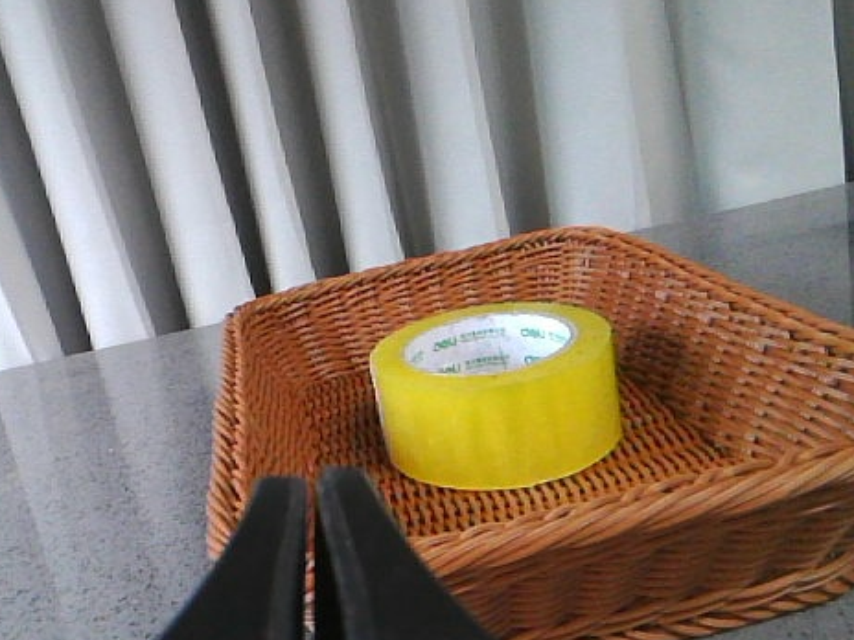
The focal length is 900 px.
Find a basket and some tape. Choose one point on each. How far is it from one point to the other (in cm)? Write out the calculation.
Basket: pixel (694, 512), depth ~ 25.6 cm
Tape: pixel (496, 396), depth ~ 37.7 cm
Offset across the image ~ 3.9 cm
Depth offset = 37.7 - 25.6 = 12.1 cm
Total distance = sqrt(offset across the image**2 + depth offset**2) = sqrt(3.9**2 + 12.1**2) = 12.7 cm
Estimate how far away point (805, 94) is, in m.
0.76
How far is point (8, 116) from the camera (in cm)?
75.4
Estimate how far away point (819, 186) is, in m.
0.78
